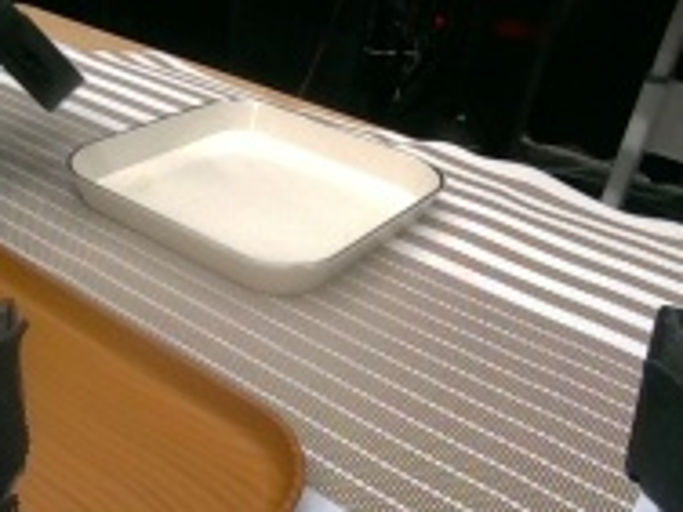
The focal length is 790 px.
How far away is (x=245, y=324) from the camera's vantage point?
309mm

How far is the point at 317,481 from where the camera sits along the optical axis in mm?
243

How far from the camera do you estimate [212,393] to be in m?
0.256

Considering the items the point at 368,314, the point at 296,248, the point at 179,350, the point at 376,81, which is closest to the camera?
the point at 179,350

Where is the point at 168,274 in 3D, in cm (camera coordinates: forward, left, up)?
(33.1, 7.4, -0.8)

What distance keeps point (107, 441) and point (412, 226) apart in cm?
20.8

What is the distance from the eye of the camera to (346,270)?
355mm

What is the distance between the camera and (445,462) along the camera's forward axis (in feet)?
0.853

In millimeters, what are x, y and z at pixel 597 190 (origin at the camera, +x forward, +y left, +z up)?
(1963, -596, 150)

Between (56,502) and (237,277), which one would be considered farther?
(237,277)

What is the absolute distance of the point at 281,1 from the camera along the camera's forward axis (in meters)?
1.613

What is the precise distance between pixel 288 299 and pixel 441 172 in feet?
0.564

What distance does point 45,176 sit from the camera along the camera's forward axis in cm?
39.4

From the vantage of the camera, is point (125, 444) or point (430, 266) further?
point (430, 266)

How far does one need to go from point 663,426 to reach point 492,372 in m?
0.215

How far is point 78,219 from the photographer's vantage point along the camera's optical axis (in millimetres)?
360

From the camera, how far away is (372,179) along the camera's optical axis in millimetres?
445

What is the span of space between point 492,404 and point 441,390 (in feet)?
0.061

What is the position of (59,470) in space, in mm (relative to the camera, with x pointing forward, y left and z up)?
(224, 84, -64)

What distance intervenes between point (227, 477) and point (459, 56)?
6.353 ft

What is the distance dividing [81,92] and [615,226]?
32.9cm

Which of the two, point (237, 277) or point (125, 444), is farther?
point (237, 277)

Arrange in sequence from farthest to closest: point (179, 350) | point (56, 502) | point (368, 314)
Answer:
1. point (368, 314)
2. point (179, 350)
3. point (56, 502)
